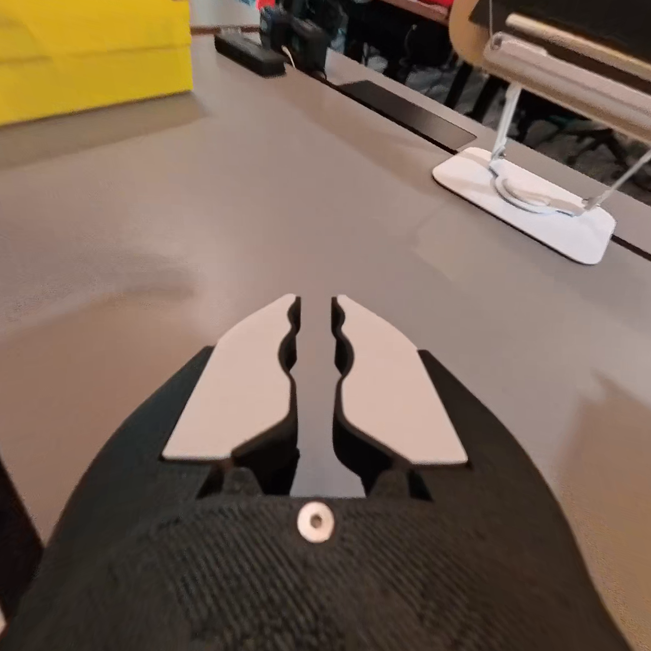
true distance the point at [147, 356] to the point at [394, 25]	205 centimeters.
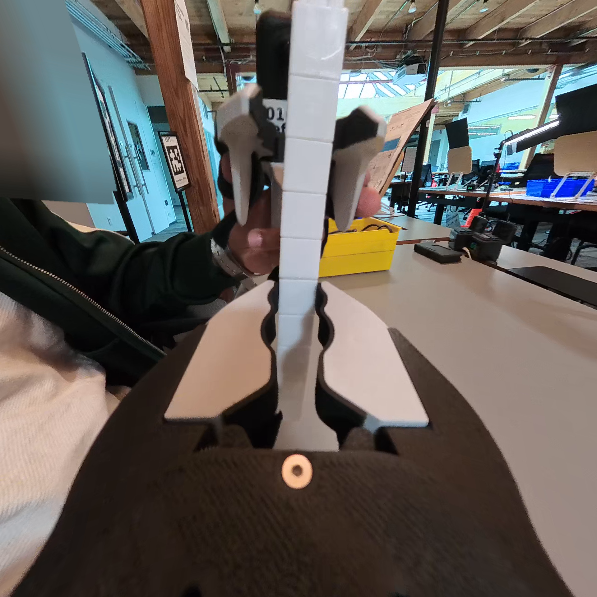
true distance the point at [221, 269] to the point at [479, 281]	54 centimeters.
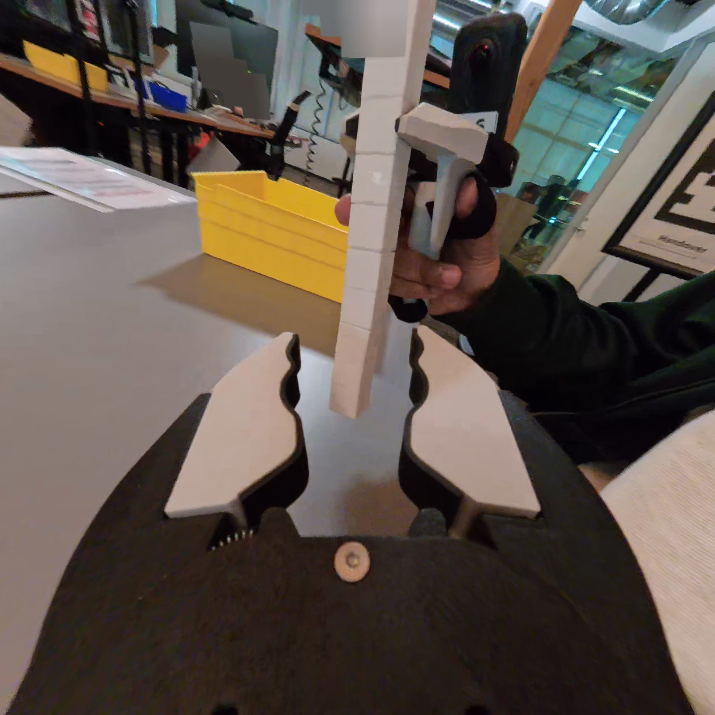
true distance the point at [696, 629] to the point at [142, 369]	39 centimeters.
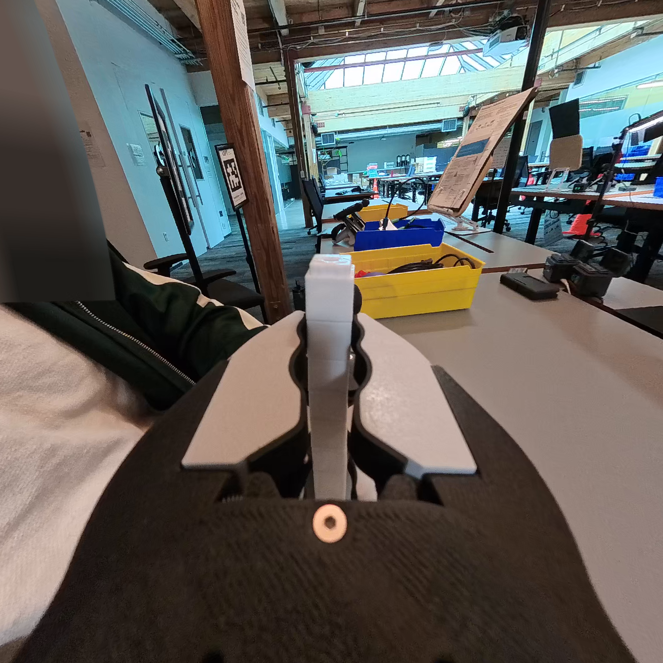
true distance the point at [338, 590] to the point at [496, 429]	5 centimeters.
